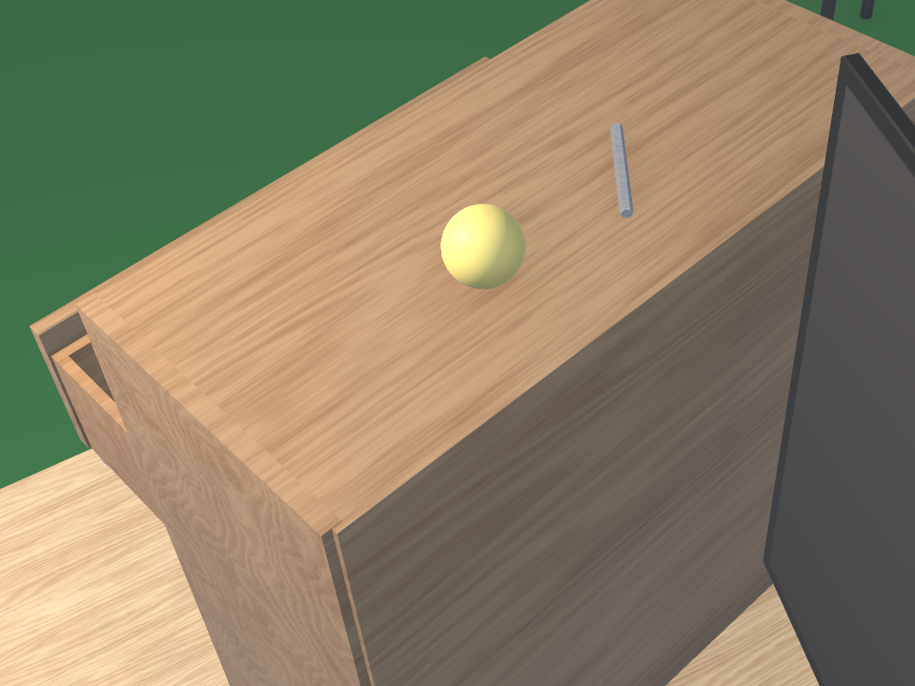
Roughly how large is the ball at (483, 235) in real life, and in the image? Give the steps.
Real span ≈ 3.9 cm
Edge pixels: (483, 204), (483, 289)
Span in pixels = 289 - 204 = 85 px
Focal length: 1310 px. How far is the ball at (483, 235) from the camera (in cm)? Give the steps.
Depth = focal length · real span / span in pixels = 1310 · 3.9 / 85 = 60.1 cm
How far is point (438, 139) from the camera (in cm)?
70.5
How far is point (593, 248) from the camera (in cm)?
63.5
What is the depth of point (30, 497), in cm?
107.0
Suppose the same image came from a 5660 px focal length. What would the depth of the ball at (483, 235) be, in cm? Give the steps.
Depth = focal length · real span / span in pixels = 5660 · 3.9 / 85 = 259.7 cm
